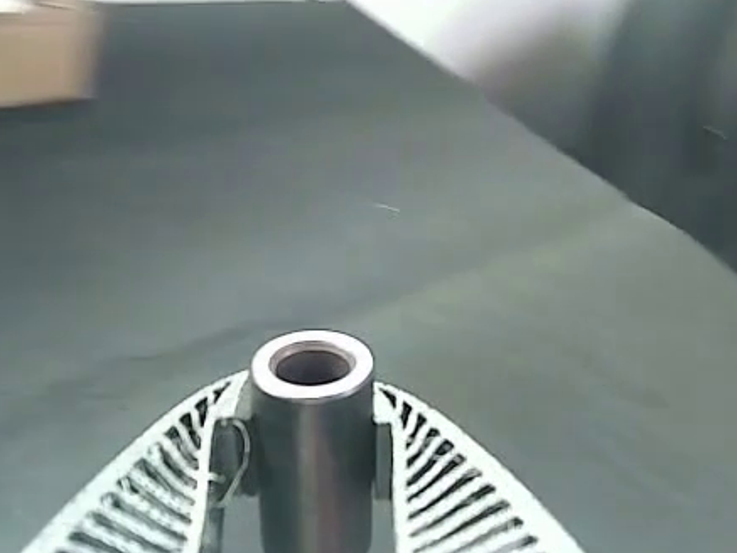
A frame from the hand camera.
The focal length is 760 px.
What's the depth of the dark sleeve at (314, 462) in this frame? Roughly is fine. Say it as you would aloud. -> One hundred twenty-two millimetres.
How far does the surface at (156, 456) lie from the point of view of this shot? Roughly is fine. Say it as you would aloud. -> One hundred nine millimetres.
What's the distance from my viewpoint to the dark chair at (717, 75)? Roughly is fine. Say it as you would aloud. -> Eight hundred fifty-seven millimetres.
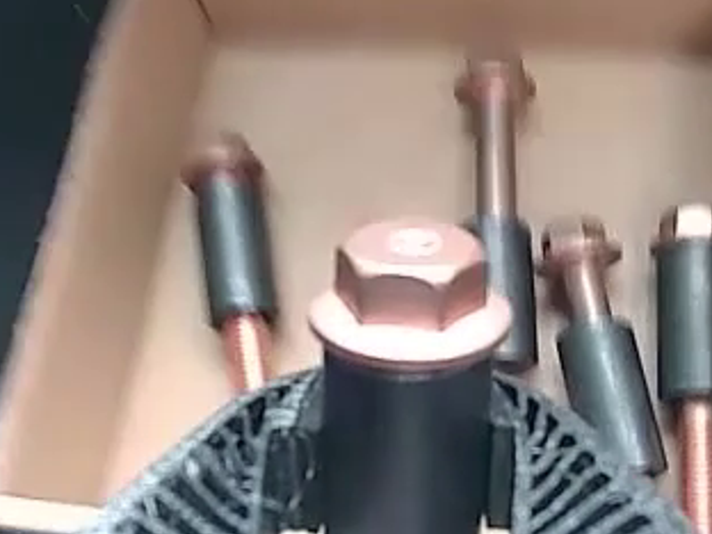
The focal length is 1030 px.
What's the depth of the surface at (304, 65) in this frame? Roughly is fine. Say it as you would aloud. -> Two hundred ninety-three millimetres.
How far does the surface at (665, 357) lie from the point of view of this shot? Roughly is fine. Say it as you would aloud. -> Two hundred thirty millimetres.
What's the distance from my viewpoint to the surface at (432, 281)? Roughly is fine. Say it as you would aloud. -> One hundred thirteen millimetres.
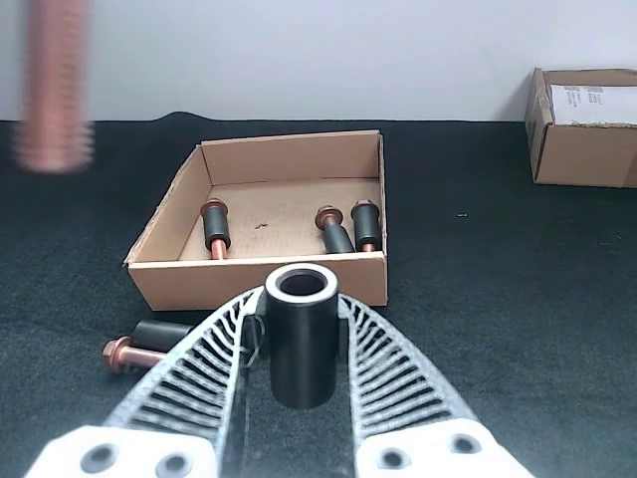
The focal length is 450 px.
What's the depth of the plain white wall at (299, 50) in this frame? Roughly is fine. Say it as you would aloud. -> Four hundred forty-nine millimetres.
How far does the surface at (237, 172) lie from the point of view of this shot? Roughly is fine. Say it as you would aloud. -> Three hundred ninety-three millimetres.
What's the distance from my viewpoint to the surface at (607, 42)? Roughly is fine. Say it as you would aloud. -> Three hundred eighty-five millimetres.
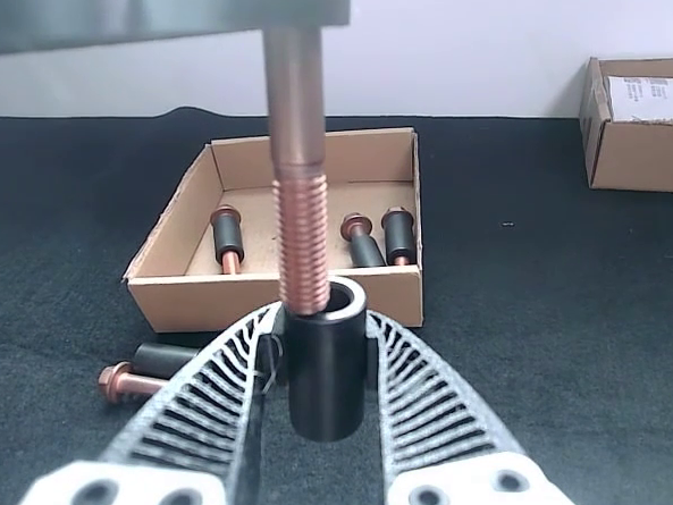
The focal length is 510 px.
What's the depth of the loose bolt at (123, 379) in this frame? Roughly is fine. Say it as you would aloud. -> Two hundred sixty-six millimetres.
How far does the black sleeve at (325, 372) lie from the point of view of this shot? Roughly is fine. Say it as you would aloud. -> One hundred sixteen millimetres.
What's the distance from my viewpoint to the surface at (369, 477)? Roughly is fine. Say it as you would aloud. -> Two hundred twenty-five millimetres.
